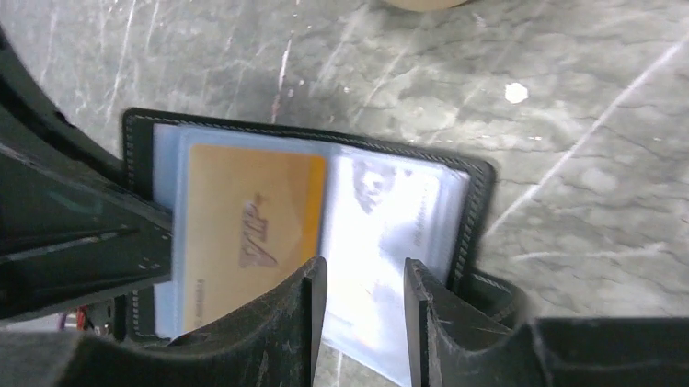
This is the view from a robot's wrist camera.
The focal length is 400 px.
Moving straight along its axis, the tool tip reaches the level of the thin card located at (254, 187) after 3 cm.
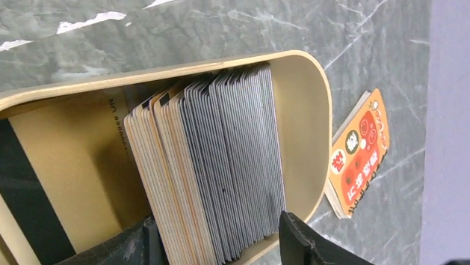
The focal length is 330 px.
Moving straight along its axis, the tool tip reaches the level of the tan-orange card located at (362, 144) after 14 cm.
